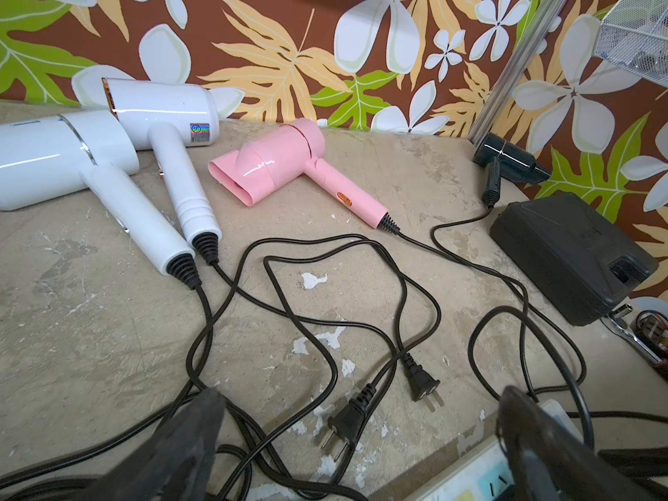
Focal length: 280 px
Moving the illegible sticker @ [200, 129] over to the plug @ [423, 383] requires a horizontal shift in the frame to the right.
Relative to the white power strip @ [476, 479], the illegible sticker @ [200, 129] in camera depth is farther.
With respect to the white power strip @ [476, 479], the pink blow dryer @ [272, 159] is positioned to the left in the frame.
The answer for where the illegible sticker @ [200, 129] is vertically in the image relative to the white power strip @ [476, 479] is up.
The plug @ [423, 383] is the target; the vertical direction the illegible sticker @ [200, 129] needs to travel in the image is down.
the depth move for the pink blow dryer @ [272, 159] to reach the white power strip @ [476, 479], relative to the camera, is closer
